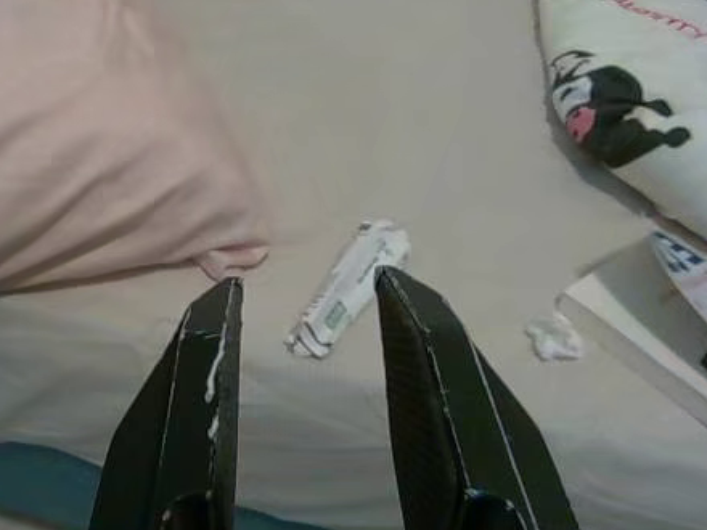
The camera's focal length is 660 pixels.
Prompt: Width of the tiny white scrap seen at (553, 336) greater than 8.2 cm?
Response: no

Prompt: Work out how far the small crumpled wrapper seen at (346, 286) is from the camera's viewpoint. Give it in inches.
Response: approximately 18.8 in

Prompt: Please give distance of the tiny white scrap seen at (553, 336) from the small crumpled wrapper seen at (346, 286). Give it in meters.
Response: approximately 0.146 m

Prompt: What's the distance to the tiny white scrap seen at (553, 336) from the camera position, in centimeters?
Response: approximately 45.5 cm

